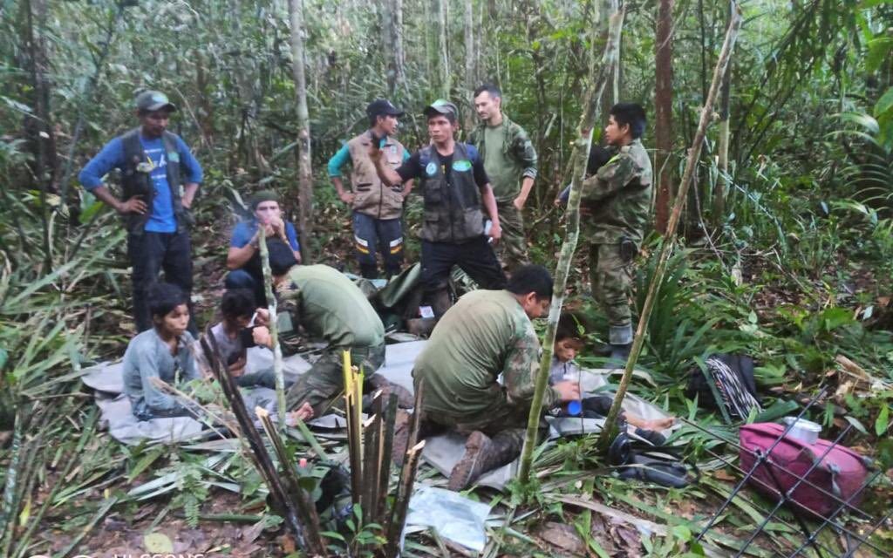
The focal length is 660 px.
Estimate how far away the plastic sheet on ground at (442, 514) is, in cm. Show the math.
Endpoints: (408, 506), (486, 527)
Actual span ~ 35.8 cm
Apparent span = sqrt((486 - 408)**2 + (527 - 506)**2) = 81 px
Distance from the camera = focal length * actual span / apparent span = 660 * 35.8 / 81 = 291.7 cm
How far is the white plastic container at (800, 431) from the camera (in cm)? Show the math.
Endpoints: (782, 419), (820, 431)
Actual span ~ 19.6 cm
Apparent span = sqrt((820 - 782)**2 + (431 - 419)**2) = 40 px
Distance from the camera = focal length * actual span / apparent span = 660 * 19.6 / 40 = 323.4 cm
